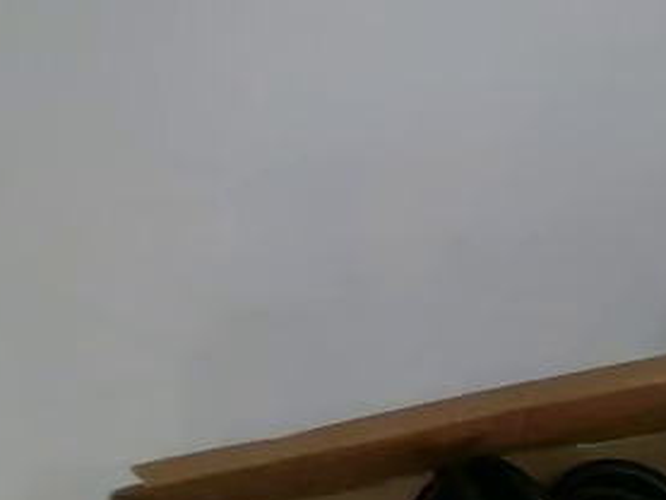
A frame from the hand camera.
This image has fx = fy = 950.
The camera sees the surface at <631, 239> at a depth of 29.5 cm.
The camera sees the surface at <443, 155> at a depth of 31.4 cm.
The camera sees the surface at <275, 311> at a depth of 29.8 cm.
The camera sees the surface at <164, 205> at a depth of 31.7 cm.
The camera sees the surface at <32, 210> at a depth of 32.2 cm.
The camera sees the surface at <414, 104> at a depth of 32.2 cm.
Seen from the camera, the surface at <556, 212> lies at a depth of 30.2 cm.
